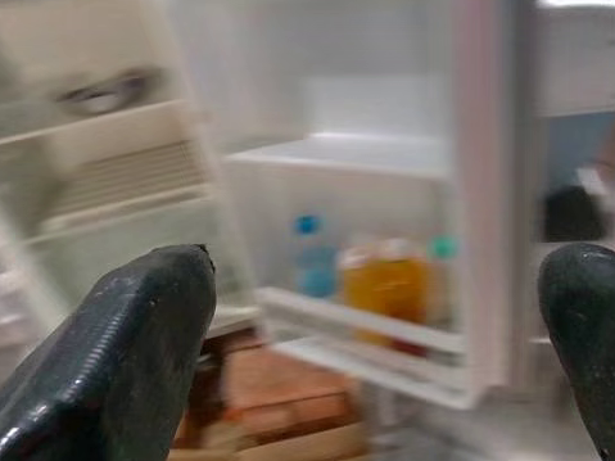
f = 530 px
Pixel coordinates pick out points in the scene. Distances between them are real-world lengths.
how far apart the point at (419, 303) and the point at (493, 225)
~6.6 inches.
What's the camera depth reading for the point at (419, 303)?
~26.4 inches.
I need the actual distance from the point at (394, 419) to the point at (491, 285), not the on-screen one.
~19.7 inches.
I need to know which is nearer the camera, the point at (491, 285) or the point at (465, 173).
The point at (465, 173).
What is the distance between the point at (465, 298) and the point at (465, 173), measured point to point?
~6.1 inches.
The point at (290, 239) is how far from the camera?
~30.5 inches.
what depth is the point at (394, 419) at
~38.7 inches.
